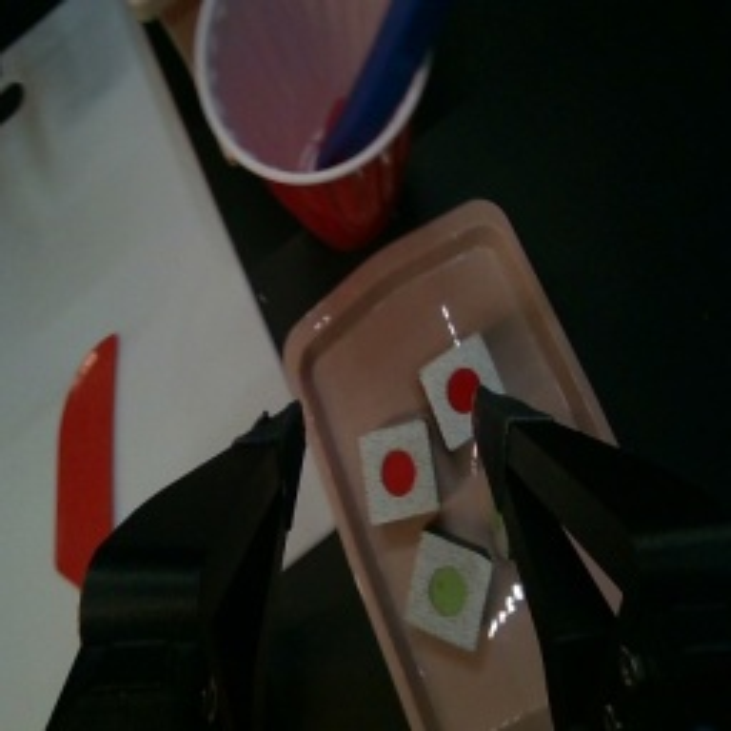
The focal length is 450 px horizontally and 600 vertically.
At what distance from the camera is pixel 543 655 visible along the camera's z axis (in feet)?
0.349

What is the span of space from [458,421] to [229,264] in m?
0.162

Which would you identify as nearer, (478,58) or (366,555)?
(366,555)

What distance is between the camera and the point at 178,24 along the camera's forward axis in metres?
0.291

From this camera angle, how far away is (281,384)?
269mm

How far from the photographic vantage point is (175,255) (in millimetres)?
291

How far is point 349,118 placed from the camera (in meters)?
0.203

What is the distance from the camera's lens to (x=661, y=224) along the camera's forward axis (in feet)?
0.828

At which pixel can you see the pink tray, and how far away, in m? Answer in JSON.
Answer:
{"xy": [432, 298], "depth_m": 0.263}

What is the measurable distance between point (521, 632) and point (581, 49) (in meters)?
0.260

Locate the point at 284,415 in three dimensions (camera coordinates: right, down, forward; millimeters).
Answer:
(-24, 10, 127)

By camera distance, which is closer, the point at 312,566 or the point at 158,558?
the point at 158,558

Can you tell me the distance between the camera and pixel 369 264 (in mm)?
263

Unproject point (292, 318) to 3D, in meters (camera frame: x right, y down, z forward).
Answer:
(-0.046, -0.022, 0.274)

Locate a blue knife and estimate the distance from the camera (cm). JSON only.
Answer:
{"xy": [386, 52], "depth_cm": 17.0}

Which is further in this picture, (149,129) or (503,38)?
(149,129)

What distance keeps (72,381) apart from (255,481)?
25.4 centimetres

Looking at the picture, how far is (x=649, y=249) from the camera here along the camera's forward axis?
251 millimetres

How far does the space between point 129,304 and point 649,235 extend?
0.320m
